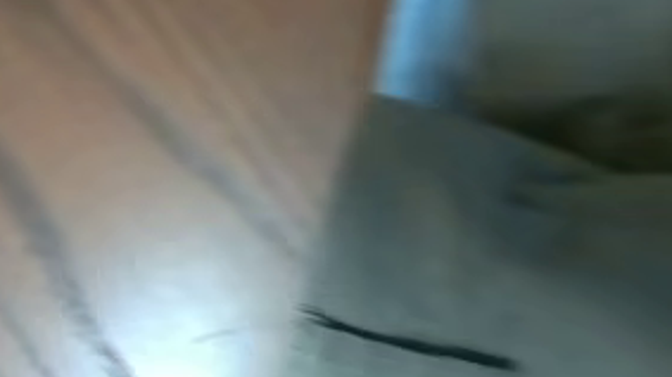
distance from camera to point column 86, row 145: 0.212 m
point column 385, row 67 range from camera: 0.203 m
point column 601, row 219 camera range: 0.201 m
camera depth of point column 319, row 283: 0.209 m
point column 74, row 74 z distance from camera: 0.210 m
